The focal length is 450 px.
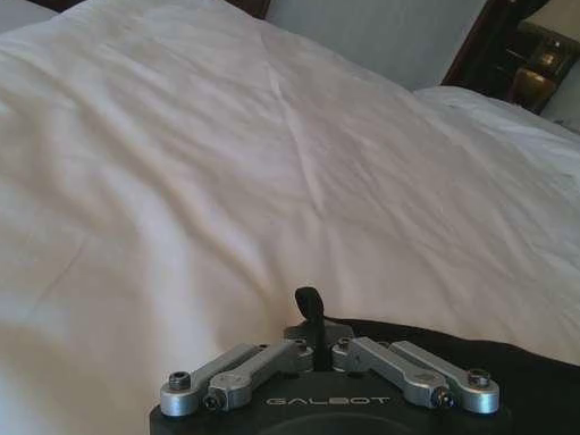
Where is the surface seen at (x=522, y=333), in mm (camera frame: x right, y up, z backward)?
(164, -82, -312)

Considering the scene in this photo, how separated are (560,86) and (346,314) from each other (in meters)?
2.801

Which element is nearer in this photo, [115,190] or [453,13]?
[115,190]

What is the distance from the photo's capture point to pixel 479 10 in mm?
3399

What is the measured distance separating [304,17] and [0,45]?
315.3 centimetres

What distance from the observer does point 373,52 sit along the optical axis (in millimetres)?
3442

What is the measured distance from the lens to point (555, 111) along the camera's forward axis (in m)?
2.475

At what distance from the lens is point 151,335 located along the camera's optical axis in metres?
0.176

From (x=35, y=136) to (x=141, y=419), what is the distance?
0.647 ft

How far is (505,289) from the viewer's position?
0.369 m

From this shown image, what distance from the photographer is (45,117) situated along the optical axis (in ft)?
0.974

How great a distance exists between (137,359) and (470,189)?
0.528 meters

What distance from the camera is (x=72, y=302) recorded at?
17.4 centimetres

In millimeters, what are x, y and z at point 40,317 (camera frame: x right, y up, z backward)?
(-92, -37, -163)

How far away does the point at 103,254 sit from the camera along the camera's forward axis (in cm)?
20.3

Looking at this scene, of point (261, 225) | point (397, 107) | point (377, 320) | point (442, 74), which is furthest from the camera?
point (442, 74)

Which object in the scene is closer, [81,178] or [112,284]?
[112,284]

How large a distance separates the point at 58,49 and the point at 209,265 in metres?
0.321

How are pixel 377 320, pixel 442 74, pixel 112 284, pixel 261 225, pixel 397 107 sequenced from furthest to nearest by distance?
pixel 442 74
pixel 397 107
pixel 261 225
pixel 377 320
pixel 112 284

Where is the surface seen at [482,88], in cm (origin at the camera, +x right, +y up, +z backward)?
(150.4, 100.7, -350.4)

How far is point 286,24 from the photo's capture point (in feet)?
10.573

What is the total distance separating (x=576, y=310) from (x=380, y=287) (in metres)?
0.246

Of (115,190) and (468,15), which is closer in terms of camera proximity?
(115,190)
